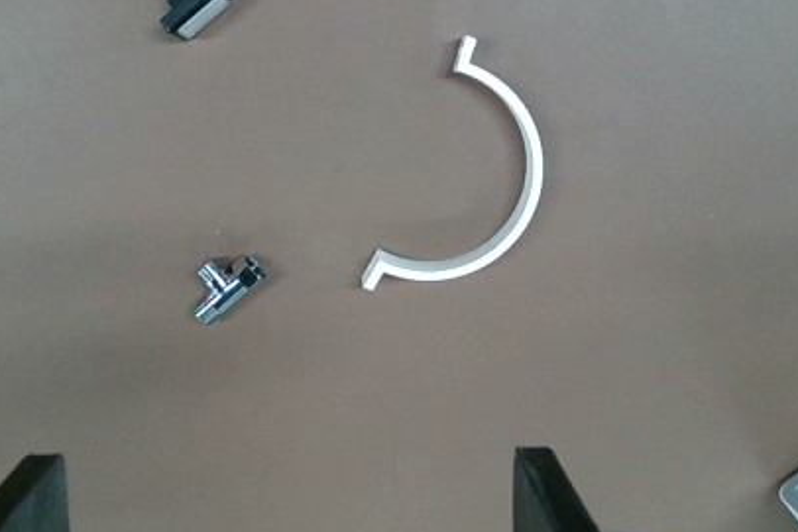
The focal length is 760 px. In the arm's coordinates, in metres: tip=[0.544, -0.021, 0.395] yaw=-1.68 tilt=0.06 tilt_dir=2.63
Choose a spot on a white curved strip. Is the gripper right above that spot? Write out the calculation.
White curved strip: pixel (386, 262)
Spot straight below the gripper: (341, 187)
Error right in the picture ≈ 0.031 m
Error up in the picture ≈ -0.054 m
Picture right, in the arm's axes = (cos(yaw), sin(yaw)) = (cos(-1.68), sin(-1.68)) = (-0.109, -0.994)
Picture up, in the arm's axes = (-sin(yaw), cos(yaw)) = (0.994, -0.109)
Move = error right × picture right + error up × picture up = 0.031 × (-0.109, -0.994) + (-0.054) × (0.994, -0.109) = (-0.057, -0.025) m
New position = tip + move = (0.544, -0.021) + (-0.057, -0.025) = (0.487, -0.046) m
Distance to move = √((-0.057)² + (-0.025)²) = 0.062 m
Lined up (within 0.02 m)? 0.062 ≥ 0.02, so no
